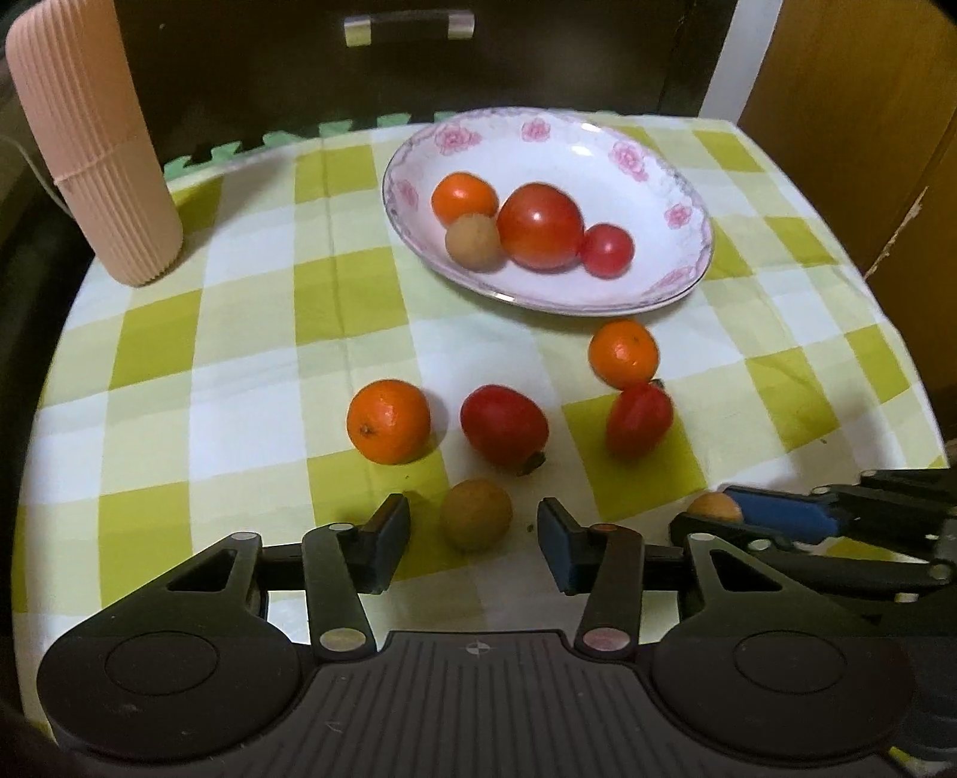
Edge to edge, the little brown fruit @ x=477, y=515 spans 3cm.
A string stretched from the little brown fruit @ x=477, y=515 to the checked bench @ x=251, y=336 would measure 14cm.
